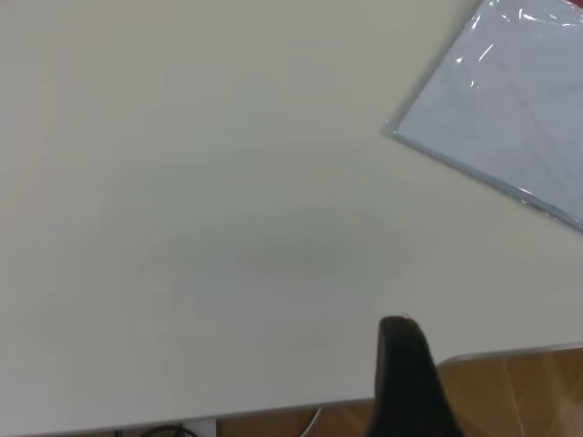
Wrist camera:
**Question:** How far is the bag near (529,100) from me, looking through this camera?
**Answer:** 55.2 cm

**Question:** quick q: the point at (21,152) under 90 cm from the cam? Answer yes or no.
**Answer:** Yes

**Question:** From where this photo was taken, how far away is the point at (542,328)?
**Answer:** 45.9 cm

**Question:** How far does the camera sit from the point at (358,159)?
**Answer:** 52.9 cm

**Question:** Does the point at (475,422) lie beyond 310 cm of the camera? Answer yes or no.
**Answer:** No

